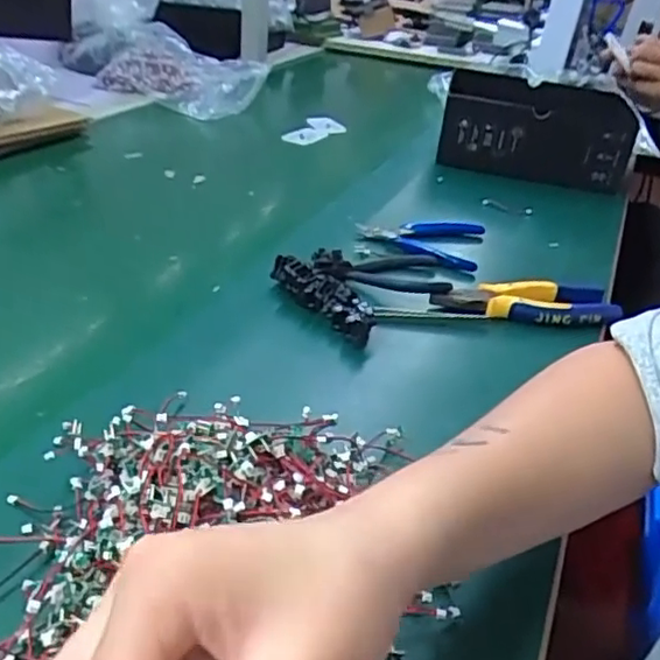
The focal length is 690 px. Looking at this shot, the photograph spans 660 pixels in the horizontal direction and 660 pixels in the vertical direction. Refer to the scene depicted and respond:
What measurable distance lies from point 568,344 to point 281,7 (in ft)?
3.603

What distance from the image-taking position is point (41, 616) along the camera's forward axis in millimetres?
289

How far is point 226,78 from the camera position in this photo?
1089mm

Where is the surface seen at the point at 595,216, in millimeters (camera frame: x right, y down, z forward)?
(314, -135, 821)

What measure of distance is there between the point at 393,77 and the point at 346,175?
20.41 inches

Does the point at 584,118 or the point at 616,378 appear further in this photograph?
the point at 584,118

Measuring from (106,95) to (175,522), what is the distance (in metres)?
0.923

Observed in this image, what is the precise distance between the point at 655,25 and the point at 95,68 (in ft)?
3.296

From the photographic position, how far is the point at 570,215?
0.809 metres

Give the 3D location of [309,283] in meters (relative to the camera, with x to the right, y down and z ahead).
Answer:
(-0.016, -0.036, 0.547)

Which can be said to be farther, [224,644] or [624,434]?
[624,434]

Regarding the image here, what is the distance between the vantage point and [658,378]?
32.4 cm

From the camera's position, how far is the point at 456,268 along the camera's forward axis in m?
0.654

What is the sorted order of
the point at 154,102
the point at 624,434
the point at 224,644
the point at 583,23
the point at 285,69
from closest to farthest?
1. the point at 224,644
2. the point at 624,434
3. the point at 154,102
4. the point at 583,23
5. the point at 285,69

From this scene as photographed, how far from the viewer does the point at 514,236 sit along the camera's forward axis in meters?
0.753

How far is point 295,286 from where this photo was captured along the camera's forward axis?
1.821 ft

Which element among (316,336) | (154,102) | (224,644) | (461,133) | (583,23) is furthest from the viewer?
(583,23)

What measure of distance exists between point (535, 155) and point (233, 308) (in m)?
0.516

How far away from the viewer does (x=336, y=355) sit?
0.516 metres

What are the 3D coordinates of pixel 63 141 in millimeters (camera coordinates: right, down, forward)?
(-345, -244, 896)

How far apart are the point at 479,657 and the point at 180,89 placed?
97.6 centimetres

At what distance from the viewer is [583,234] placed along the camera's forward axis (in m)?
0.782

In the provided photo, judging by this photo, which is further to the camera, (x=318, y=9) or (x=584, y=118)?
(x=318, y=9)
